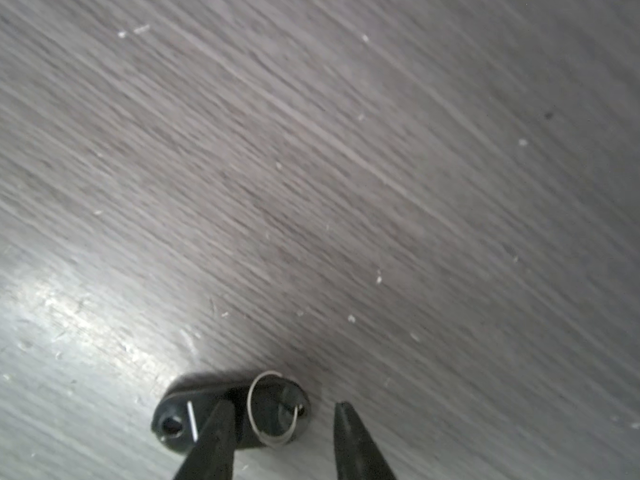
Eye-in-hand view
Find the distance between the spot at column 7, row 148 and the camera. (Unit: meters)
I'd say 0.08 meters.
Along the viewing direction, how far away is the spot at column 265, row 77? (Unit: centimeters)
9 centimeters, roughly.
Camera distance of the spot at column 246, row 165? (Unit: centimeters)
Depth: 9 centimeters.
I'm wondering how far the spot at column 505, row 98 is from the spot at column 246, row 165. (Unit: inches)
About 3 inches apart.
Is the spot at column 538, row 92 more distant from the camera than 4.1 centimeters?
yes
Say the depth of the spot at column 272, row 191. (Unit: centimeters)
9 centimeters from the camera.
